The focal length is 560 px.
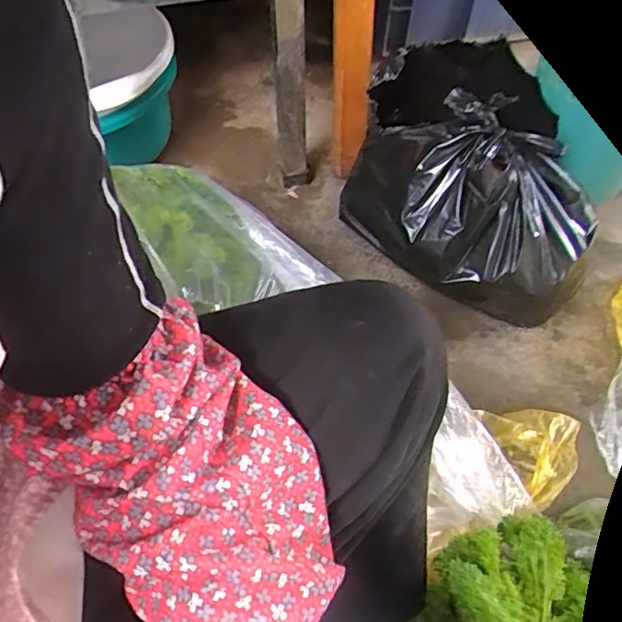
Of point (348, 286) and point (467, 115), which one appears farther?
point (467, 115)

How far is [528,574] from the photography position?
0.52m

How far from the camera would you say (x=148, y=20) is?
2.879 feet

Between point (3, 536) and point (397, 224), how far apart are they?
58.2 centimetres

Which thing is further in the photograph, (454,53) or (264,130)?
(264,130)

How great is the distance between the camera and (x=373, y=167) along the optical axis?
2.796 feet

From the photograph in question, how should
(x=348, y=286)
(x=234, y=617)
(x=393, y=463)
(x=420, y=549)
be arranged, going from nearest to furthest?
(x=234, y=617)
(x=393, y=463)
(x=348, y=286)
(x=420, y=549)

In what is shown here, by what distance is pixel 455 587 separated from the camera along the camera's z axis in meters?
0.49

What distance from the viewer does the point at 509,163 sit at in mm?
677

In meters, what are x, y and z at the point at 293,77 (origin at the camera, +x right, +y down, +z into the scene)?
(-0.025, -0.336, 0.810)

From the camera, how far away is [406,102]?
2.487 ft

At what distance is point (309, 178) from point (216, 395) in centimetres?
75.3

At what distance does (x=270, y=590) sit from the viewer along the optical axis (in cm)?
28.5

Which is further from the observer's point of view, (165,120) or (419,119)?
(165,120)

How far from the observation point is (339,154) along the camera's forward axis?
955 millimetres

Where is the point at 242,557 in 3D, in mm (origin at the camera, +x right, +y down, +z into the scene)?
(-34, 123, 280)

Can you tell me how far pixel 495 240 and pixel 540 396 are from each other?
21.6cm

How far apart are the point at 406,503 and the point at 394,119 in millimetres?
561

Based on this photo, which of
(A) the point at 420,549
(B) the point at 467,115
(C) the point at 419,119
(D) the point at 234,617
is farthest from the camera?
(C) the point at 419,119

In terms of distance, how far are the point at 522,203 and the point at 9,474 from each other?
597 millimetres

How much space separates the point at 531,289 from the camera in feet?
2.34

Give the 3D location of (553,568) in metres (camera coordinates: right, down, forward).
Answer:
(0.216, 0.229, 0.501)

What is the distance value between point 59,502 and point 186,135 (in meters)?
1.01
